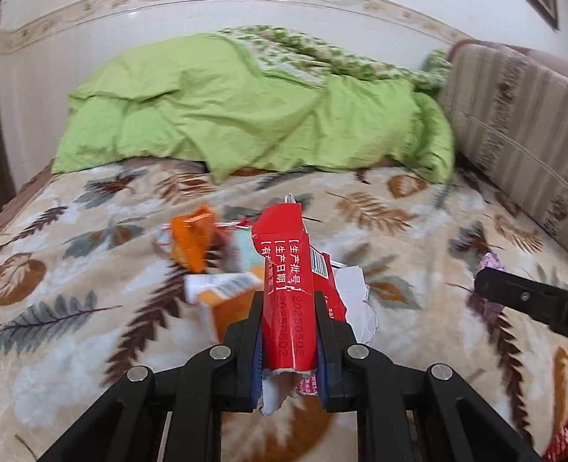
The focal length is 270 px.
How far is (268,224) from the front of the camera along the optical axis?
0.367 feet

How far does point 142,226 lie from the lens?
1.194ft

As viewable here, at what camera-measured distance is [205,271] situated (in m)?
0.304

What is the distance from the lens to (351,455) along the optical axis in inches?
5.60

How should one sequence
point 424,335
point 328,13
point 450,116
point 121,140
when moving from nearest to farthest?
point 424,335
point 121,140
point 450,116
point 328,13

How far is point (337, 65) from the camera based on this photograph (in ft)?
2.311

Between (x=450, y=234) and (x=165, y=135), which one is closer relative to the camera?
(x=450, y=234)

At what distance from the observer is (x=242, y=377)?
70 millimetres

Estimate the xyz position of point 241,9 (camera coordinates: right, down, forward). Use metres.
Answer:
(-0.141, -0.715, 0.665)

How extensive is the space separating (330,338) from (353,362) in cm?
1.2

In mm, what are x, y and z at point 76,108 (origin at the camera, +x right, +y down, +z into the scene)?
(-582, -337, 542)

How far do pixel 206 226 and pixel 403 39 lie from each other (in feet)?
3.545

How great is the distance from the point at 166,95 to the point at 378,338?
0.570 metres

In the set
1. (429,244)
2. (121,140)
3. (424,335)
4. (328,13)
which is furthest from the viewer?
(328,13)

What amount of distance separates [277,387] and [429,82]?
932mm

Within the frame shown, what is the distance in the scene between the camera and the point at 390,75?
69.5 cm

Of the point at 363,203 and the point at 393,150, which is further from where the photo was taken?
the point at 393,150

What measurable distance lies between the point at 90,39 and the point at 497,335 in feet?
3.982

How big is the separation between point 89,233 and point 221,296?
273 mm

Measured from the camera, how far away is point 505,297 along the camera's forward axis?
108mm

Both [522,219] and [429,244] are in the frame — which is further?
[522,219]

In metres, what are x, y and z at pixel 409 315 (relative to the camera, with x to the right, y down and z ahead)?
(0.136, 0.093, 0.266)

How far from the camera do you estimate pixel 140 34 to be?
0.622m
